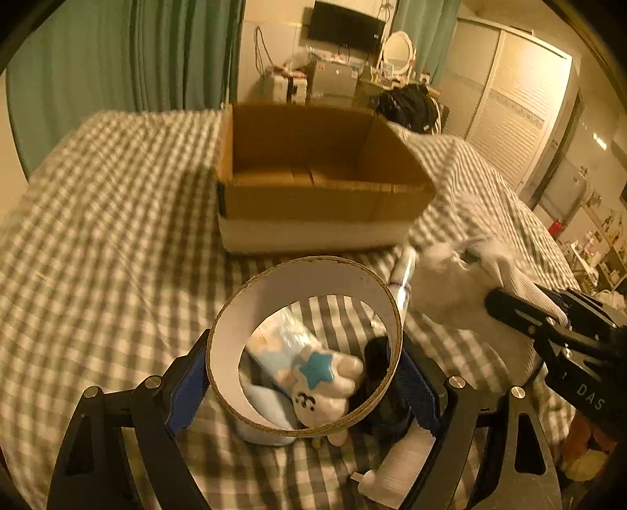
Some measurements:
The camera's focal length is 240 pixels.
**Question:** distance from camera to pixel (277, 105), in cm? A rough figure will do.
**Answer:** Pixel (277, 105) has a depth from the camera of 27 cm.

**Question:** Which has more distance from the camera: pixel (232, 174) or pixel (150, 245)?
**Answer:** Of pixel (150, 245) and pixel (232, 174), the camera is farther from pixel (232, 174).

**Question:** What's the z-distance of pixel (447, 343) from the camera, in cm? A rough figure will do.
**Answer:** Pixel (447, 343) is at a depth of 18 cm.

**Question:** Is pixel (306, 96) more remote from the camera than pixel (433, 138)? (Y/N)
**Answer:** Y

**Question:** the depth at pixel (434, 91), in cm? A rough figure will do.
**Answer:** The distance from the camera to pixel (434, 91) is 161 cm.

